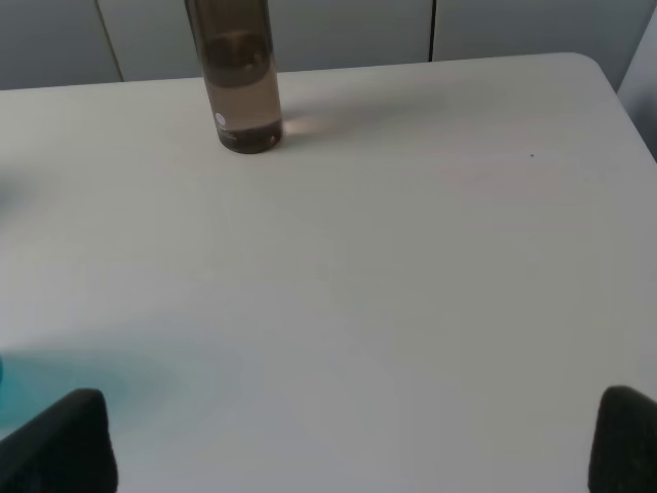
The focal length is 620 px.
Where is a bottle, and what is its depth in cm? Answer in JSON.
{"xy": [241, 77], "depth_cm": 44.7}
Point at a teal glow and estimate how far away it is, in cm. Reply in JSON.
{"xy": [62, 371], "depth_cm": 35.6}
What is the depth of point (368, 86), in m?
0.548
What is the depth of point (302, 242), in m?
0.417
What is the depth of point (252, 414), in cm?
33.0
